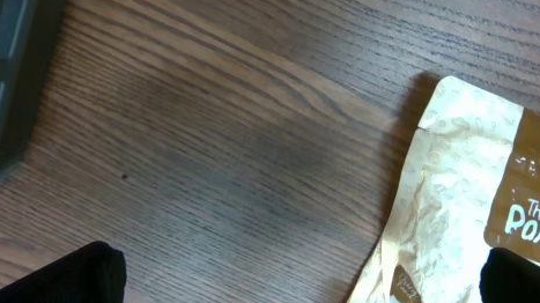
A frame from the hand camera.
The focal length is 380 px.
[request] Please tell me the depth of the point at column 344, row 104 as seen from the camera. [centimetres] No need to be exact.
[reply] 20 cm
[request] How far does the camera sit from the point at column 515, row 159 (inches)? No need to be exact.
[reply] 6 in
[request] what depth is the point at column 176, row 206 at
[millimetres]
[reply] 222 mm
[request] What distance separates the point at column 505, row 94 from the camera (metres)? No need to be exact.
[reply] 0.19 m
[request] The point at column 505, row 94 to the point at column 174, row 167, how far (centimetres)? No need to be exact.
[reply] 18 cm
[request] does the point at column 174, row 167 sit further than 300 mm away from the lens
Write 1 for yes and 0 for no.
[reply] 0
